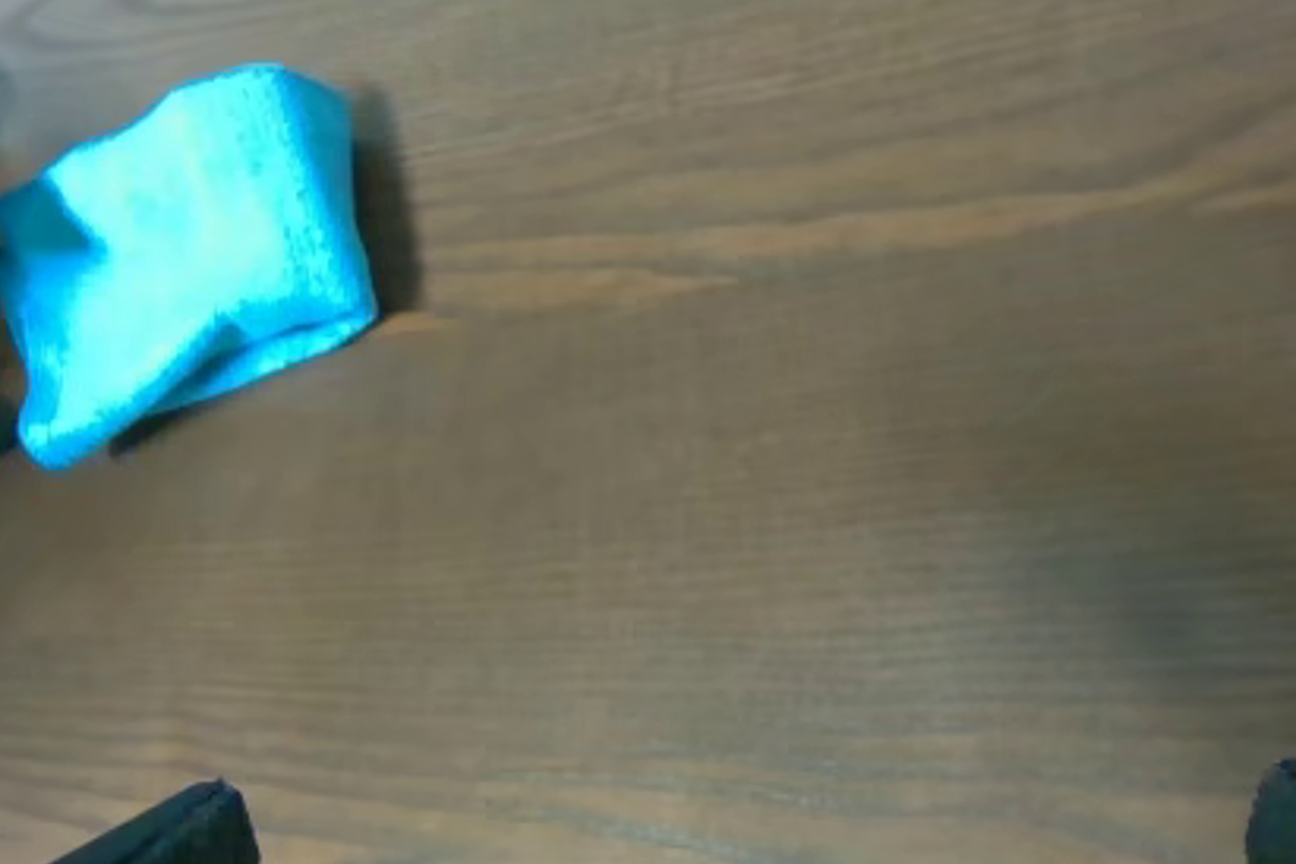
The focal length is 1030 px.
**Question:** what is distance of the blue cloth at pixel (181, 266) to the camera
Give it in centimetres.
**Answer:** about 36.7 centimetres

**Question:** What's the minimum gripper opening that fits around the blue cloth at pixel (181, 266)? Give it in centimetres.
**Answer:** about 14.6 centimetres

